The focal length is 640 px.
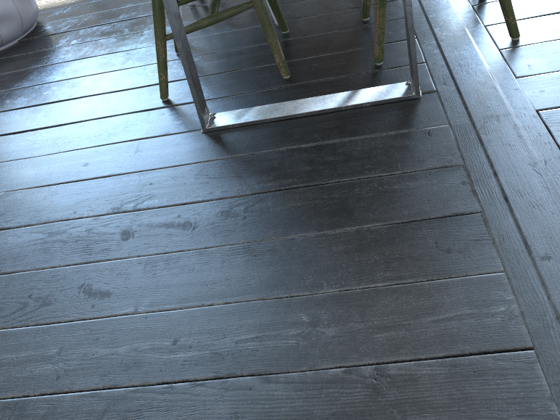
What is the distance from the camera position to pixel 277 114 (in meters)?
1.78

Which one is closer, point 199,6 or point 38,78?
point 38,78

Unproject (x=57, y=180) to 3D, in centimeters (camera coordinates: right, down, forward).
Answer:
(-62, -8, 176)

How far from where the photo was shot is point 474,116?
5.24 ft

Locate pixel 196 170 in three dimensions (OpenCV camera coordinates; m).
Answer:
(-0.22, -0.10, 1.66)

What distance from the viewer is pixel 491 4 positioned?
209 centimetres

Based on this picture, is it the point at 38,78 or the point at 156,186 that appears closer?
the point at 156,186

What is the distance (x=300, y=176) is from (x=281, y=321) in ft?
1.48

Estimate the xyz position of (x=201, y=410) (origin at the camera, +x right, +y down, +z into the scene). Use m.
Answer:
(-0.13, 0.33, 1.09)

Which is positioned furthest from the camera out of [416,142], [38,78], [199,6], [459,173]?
[199,6]

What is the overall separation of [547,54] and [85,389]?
146cm

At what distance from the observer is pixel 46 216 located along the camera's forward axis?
1634mm

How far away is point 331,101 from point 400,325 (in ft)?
2.65

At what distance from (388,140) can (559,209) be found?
0.45 metres

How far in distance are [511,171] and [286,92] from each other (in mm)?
739

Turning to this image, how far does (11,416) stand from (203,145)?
33.6 inches

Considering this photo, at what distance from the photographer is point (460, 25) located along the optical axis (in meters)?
2.01

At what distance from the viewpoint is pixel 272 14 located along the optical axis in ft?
7.51

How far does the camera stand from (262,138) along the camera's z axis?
1.73 metres

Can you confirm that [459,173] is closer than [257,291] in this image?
No

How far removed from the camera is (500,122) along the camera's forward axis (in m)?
1.55

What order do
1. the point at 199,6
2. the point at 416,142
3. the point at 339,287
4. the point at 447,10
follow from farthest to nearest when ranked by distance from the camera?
the point at 199,6 > the point at 447,10 > the point at 416,142 > the point at 339,287

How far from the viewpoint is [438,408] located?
1015mm
